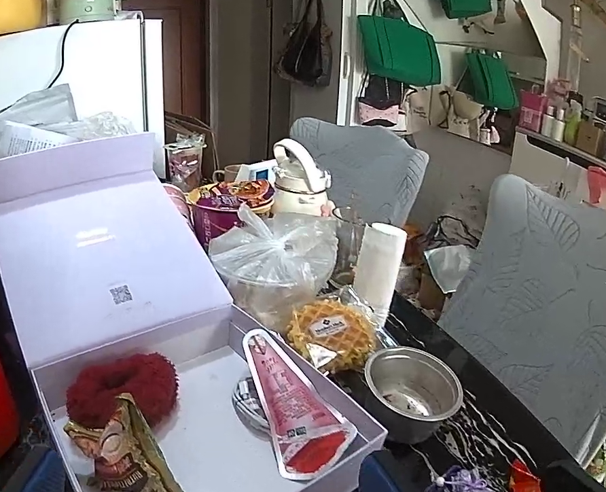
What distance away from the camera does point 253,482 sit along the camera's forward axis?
29.4cm

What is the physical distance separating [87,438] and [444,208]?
7.540ft

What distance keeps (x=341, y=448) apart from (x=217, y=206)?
1.300 feet

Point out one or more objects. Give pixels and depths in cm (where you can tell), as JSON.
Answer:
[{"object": "dark red fluffy scrunchie", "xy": [121, 383]}, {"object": "gold-brown snack packet", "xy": [135, 460], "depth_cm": 24.8}, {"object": "pink triangular pouch", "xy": [293, 407], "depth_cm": 34.0}, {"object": "steel bowl", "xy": [413, 392], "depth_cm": 40.9}]

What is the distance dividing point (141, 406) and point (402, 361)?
257 mm

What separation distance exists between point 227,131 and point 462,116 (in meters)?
2.09

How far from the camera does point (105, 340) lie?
1.131 ft

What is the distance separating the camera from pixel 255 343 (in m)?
0.40

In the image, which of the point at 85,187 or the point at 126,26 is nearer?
the point at 85,187

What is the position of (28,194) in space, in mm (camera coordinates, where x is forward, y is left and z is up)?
(415, 315, 77)

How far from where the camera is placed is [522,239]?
70.1 cm

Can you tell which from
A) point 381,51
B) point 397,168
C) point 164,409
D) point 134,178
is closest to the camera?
point 164,409

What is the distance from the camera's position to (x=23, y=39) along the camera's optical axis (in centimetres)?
75.8

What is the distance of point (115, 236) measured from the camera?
16.81 inches

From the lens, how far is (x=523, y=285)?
68.0 centimetres

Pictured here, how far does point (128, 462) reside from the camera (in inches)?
9.51

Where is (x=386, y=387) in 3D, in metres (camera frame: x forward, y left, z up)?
(0.411, -0.091, -0.141)

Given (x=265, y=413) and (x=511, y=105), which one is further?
(x=511, y=105)
